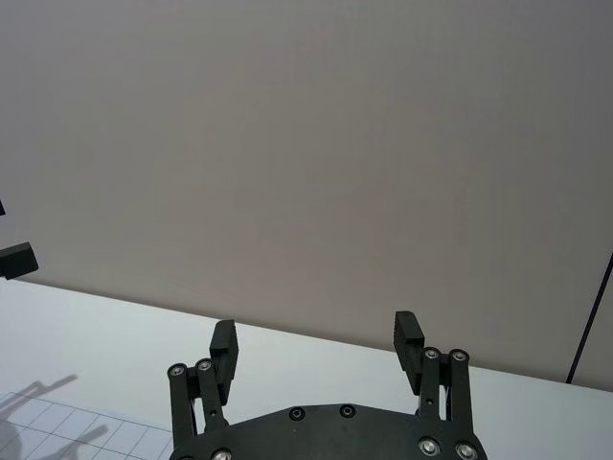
What is the true 3D distance from point (473, 395) to point (470, 364)? It's about 2.0 in.
From this vantage point, how far off is point (172, 146)? Somewhere near 15.9 in.
Range to point (160, 87)? Looks like 15.0 in.
Work out how far point (78, 316) is from point (192, 346). roughly 6.4 in
Estimate how far from the lens point (192, 346) is. 16.9 in from the camera.
Point (473, 395) or point (78, 316), which one's closer? Point (473, 395).
From this vantage point, how far off is point (470, 364)? It's roughly 16.5 in from the lens.
How much distance separates the camera from point (249, 219)? Depth: 16.4 in.
